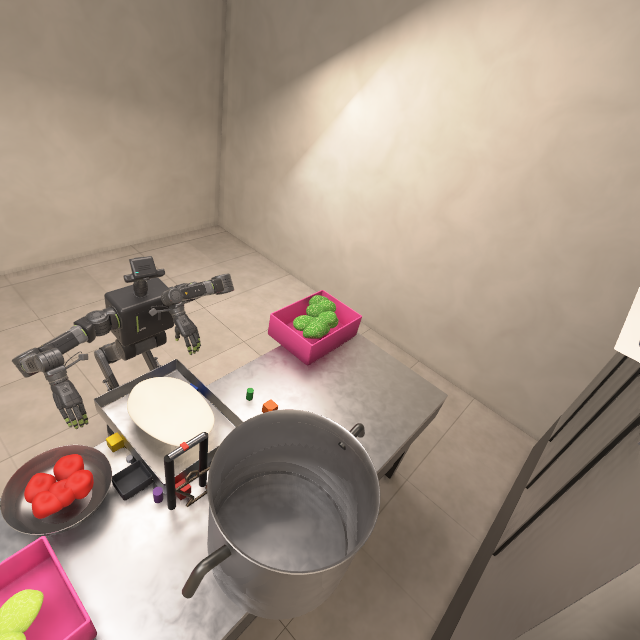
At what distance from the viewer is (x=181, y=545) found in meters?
1.442

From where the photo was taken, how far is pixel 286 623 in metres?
2.022

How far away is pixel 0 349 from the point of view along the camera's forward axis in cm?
301.9

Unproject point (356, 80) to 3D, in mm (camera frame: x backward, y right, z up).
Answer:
(-3274, 301, 1976)

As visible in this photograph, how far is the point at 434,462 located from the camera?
2.970 m

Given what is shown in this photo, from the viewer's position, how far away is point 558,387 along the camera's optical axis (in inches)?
120.83

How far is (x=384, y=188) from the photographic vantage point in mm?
3456

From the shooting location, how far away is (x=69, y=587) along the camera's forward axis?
1.173 meters

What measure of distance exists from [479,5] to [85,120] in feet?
10.712

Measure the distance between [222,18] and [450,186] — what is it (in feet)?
9.539

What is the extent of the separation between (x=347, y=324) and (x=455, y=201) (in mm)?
1463

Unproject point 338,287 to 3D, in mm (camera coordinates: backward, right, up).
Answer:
(-4239, 198, 347)

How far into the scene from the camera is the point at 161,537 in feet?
4.758

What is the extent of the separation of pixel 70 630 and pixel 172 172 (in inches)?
165.76

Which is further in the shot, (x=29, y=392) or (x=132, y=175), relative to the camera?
(x=132, y=175)

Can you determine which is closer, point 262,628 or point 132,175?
point 262,628

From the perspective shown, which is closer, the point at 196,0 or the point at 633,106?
the point at 633,106

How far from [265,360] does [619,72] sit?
2565mm

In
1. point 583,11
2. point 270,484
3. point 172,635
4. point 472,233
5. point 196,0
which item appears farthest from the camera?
point 196,0

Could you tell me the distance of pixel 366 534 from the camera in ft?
3.900

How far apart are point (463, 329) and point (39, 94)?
3.986 meters

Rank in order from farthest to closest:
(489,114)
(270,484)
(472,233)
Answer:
(472,233), (489,114), (270,484)

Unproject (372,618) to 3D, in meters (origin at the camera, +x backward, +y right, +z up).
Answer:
(-2.111, 0.279, -1.589)
